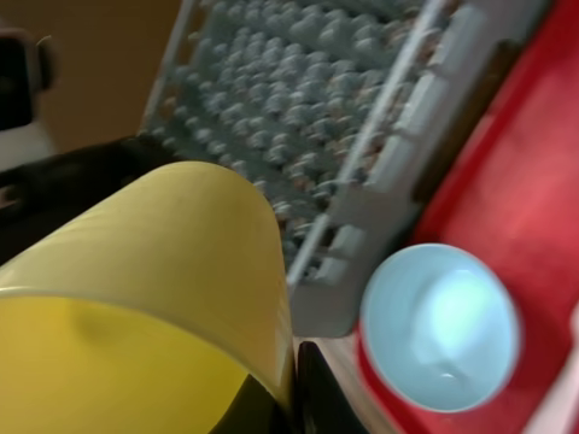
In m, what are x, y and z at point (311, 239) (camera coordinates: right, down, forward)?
(0.018, 0.018, 0.318)

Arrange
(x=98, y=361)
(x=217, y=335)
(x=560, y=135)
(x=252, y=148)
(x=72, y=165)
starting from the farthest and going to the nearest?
(x=252, y=148) > (x=560, y=135) > (x=72, y=165) > (x=98, y=361) > (x=217, y=335)

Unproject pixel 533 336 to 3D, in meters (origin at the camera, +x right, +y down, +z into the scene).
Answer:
(0.173, 0.085, 0.274)

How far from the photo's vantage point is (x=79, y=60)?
2.334 ft

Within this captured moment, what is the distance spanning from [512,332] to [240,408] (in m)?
0.239

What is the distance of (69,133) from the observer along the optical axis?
2.486ft

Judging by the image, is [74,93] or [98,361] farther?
[74,93]

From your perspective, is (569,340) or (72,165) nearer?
(72,165)

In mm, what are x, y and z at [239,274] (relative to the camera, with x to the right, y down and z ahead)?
(-10, 12, 79)

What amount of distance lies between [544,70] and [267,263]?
1.010 ft

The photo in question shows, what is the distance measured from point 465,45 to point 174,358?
0.960ft

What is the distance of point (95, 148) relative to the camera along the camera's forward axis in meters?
0.201

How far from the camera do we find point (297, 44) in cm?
50.6

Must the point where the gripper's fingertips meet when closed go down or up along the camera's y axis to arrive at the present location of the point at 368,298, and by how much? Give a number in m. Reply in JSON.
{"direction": "down", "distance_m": 0.034}

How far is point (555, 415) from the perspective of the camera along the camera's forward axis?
252 millimetres

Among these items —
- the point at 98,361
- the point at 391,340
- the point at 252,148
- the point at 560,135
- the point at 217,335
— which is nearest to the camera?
the point at 217,335

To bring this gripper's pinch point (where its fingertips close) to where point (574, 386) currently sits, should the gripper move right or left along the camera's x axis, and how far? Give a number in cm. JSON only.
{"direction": "right", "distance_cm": 18.2}

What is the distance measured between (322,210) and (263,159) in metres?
0.127

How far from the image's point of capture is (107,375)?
106mm

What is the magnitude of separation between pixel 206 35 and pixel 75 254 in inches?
24.69

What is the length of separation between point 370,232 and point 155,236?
0.282 metres

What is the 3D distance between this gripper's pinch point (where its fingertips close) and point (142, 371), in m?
0.044

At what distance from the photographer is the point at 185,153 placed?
61.9 centimetres

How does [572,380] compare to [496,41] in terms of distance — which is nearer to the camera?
[572,380]

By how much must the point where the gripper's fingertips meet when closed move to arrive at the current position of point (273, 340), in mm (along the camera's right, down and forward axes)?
(-3, -11, -21)

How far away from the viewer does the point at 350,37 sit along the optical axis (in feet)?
1.423

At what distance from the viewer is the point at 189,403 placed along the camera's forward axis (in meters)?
0.107
